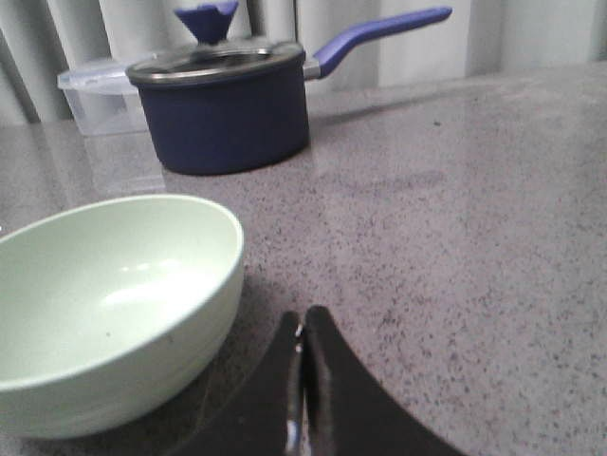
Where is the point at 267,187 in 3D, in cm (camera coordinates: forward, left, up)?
(37.2, 2.6, 2.3)

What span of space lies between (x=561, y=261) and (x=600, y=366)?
0.061 m

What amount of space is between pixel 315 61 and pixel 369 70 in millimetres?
211

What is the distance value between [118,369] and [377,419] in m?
0.119

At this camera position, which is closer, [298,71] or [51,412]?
[51,412]

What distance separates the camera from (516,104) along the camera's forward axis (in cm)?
52.5

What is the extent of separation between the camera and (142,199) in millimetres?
267

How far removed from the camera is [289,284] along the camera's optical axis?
26.5cm

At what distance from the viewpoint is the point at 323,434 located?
6.9 cm

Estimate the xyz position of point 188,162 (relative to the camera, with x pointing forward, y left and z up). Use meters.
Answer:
(0.438, 0.105, 0.051)

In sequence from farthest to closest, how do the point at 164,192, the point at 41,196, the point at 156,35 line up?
the point at 156,35 > the point at 41,196 > the point at 164,192

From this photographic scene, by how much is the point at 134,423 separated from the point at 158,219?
4.21 inches

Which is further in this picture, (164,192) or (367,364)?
(164,192)

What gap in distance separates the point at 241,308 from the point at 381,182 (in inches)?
6.11

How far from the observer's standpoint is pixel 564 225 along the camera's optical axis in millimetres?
280

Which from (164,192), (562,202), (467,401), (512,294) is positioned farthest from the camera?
(164,192)

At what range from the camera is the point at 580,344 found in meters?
0.220

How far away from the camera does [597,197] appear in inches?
12.05

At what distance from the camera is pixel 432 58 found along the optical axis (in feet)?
2.164

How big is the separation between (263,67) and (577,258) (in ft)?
0.900

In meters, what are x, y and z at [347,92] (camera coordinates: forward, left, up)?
(0.640, -0.065, 0.170)

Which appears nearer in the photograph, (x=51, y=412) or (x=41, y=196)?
(x=51, y=412)

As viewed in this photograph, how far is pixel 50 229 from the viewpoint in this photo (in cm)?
25.6
